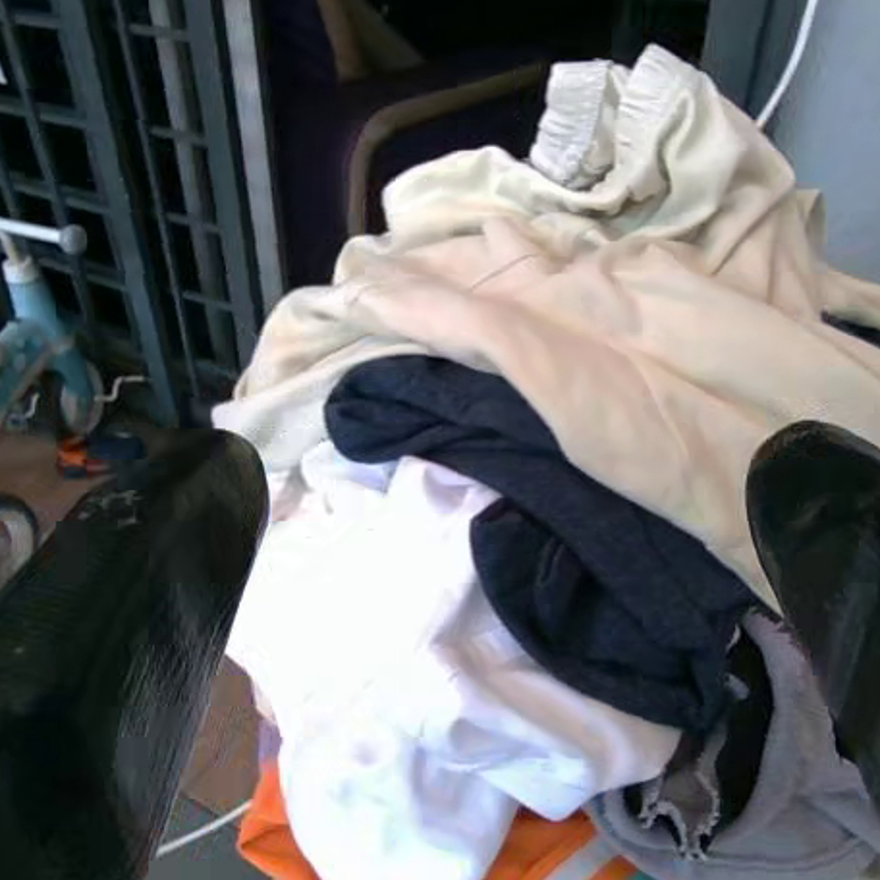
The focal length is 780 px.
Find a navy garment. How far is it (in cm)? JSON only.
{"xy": [614, 597], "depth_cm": 23.1}
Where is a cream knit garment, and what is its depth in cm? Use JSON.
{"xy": [647, 303], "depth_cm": 26.2}
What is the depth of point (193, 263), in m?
1.19
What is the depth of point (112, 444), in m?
1.22
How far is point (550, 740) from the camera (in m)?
0.21
